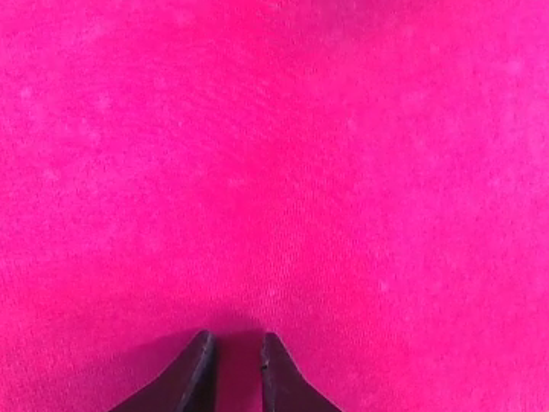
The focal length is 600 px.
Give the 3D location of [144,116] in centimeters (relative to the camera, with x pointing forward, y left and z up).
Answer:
(13.4, 2.9, 2.0)

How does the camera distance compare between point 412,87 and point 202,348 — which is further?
point 412,87

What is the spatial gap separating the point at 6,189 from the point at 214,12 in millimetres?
60

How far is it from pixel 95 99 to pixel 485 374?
0.408 ft

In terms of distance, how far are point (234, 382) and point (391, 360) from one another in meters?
0.04

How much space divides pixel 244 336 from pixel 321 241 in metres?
0.03

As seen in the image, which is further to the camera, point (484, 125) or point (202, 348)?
point (484, 125)

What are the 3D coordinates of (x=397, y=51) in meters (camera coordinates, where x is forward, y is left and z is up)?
(0.151, -0.030, 0.037)

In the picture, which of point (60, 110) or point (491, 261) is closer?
point (60, 110)

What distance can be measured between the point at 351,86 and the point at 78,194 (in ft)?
0.23

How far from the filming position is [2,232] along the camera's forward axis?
0.13 metres

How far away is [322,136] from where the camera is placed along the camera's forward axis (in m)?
0.15

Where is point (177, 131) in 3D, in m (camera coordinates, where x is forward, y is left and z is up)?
(0.137, 0.022, 0.016)

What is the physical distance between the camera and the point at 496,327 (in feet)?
0.54

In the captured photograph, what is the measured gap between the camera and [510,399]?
0.545ft

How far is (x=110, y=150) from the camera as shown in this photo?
13.3 cm

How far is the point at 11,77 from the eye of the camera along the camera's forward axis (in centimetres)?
12.6

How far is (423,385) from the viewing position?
0.520 ft

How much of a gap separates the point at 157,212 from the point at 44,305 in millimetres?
33

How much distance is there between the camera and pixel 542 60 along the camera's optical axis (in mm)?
161

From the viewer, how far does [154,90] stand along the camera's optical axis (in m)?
0.14
